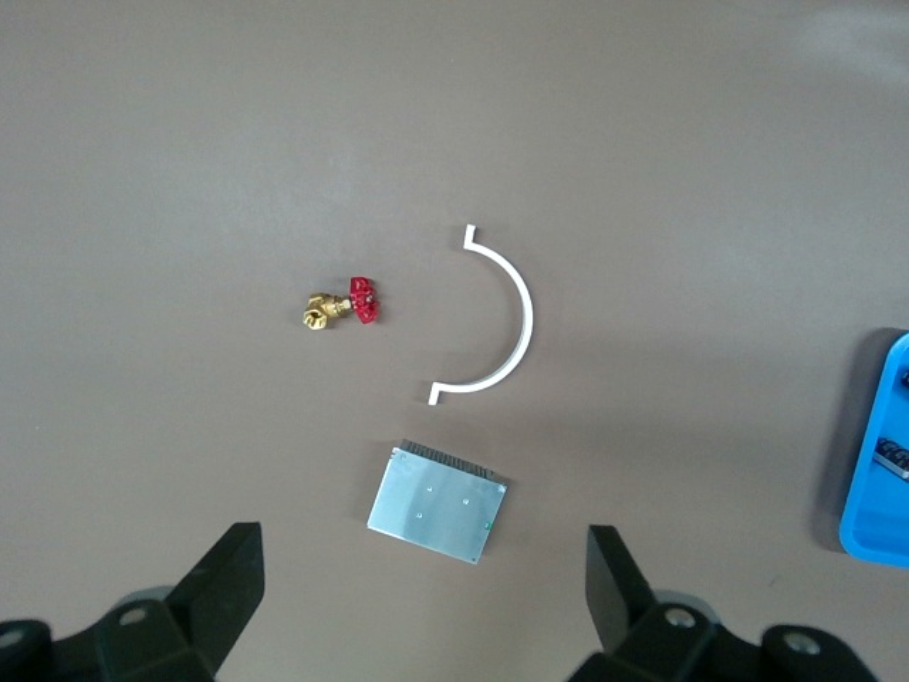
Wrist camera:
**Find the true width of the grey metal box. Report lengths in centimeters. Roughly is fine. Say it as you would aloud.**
Thirteen centimetres.

